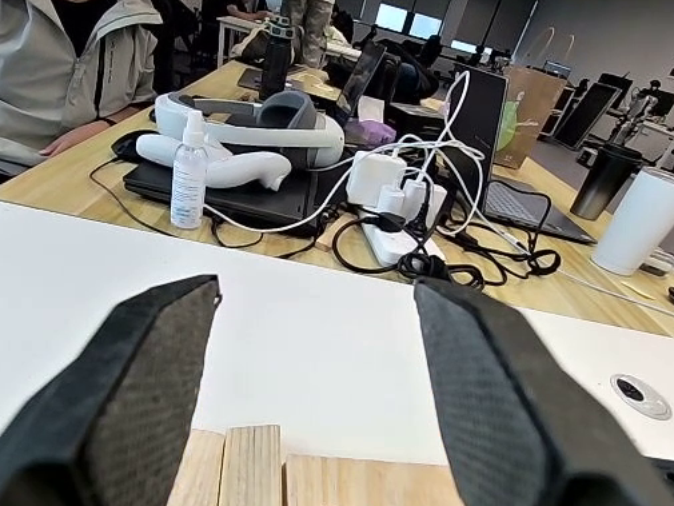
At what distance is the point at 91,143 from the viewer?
2.328 feet

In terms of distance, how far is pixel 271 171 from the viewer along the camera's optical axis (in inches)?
22.50

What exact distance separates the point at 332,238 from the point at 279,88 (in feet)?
2.593

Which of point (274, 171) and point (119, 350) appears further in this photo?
point (274, 171)

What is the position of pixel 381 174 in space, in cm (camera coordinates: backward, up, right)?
(-59.4, 11.3, 6.3)

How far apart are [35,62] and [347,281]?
0.775 m

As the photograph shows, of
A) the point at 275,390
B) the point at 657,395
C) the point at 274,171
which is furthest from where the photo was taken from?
the point at 274,171

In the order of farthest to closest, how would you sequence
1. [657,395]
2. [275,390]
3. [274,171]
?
[274,171] > [657,395] > [275,390]

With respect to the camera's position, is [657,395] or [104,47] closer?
[657,395]

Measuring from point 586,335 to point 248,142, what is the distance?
51.3 cm

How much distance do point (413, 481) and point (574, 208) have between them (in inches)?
35.87

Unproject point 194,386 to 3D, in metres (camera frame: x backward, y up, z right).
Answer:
(-0.083, -0.028, -0.030)

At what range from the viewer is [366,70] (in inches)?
37.56

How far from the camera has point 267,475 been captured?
0.229 m

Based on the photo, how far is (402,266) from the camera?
1.700 ft

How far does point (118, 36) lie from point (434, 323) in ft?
3.366

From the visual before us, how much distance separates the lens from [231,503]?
0.211m

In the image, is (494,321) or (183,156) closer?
(494,321)

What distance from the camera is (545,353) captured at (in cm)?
6.3

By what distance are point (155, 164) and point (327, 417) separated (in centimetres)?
46.3

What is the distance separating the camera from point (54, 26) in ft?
2.524

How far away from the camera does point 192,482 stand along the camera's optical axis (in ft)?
0.711

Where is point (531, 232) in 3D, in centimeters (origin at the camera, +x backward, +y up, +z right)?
(-79.7, 3.7, 37.2)
